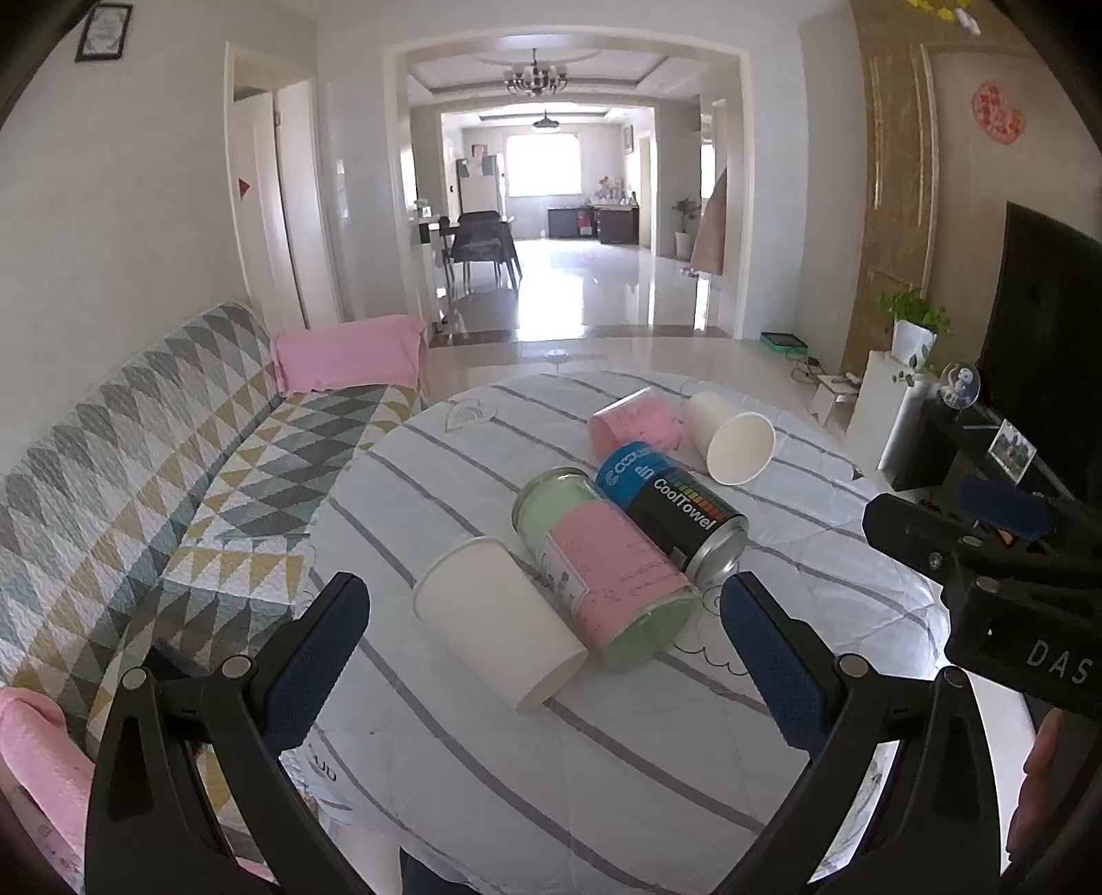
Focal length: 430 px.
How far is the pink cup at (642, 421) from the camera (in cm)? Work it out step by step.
Physical size: about 8.2 cm
Opposite edges: (589, 431), (676, 416)
Size in the image = sqrt((676 - 589)^2 + (431 - 416)^2) = 88 px
Distance = focal length * physical size / size in the image = 430 * 8.2 / 88 = 40.1 cm
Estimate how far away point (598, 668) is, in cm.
23.2
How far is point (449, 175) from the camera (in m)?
4.36
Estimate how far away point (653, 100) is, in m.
3.55
